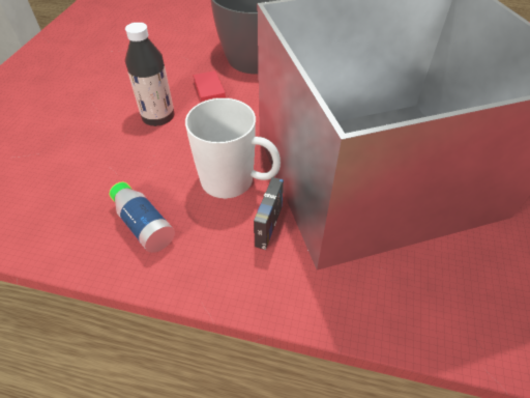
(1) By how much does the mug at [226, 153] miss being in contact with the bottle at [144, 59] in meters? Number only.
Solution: 0.125
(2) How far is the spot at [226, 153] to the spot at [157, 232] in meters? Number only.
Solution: 0.132
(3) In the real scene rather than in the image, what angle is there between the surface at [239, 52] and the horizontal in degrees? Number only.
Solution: 78
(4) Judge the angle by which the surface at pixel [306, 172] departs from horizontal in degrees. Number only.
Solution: 90
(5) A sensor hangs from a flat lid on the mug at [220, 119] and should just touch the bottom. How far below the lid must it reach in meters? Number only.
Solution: 0.107
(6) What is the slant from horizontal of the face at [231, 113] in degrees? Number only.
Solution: 88
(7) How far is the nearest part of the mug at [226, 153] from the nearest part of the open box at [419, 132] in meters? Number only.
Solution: 0.006
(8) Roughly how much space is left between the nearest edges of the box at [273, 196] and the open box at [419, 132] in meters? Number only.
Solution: 0.010
